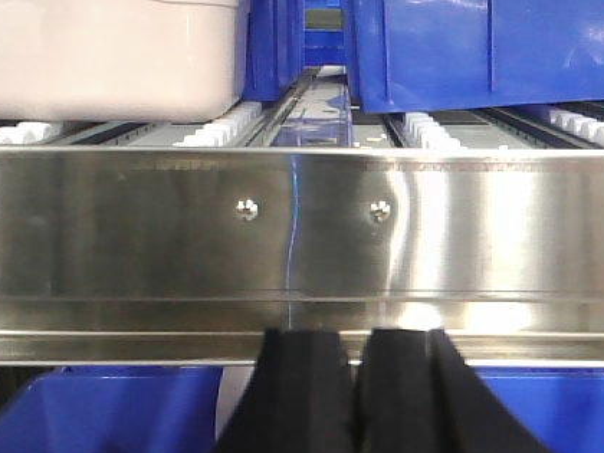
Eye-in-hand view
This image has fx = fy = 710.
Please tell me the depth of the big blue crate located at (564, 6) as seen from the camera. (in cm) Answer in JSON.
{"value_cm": 63.2}
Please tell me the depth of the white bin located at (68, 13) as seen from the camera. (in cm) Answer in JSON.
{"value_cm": 52.5}
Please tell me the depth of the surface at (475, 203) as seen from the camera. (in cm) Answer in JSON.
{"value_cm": 30.2}
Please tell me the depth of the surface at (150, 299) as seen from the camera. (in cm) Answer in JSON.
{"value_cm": 32.7}
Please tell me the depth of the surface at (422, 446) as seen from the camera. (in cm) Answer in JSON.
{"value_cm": 8.6}
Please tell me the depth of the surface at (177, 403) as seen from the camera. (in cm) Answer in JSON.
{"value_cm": 89.4}
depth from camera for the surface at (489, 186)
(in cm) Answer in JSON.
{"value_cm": 29.9}
